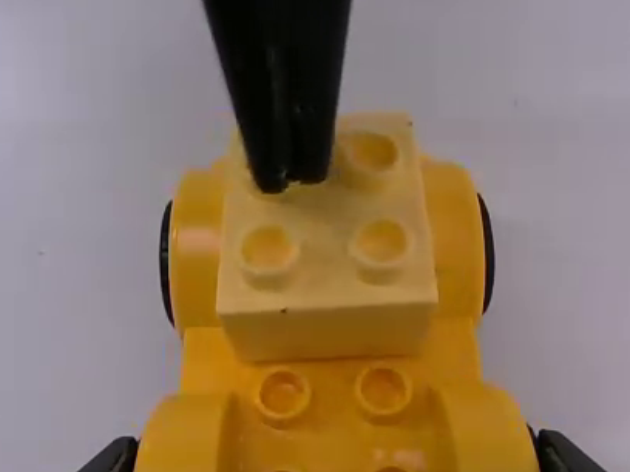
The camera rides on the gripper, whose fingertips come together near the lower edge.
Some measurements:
Looking down the gripper's axis, the fingertips are behind the yellow car at (335, 361) by 0.7 cm.
The along-axis distance from the fingertips to the pale yellow block at (329, 219) works out to 1.2 cm.
In the tool frame, the up-or-down offset from the tool line to the yellow car at (335, 361) is 1.6 cm up.
According to the wrist camera, the pale yellow block at (329, 219) sits relative to the claw's center line at 3.8 cm up.
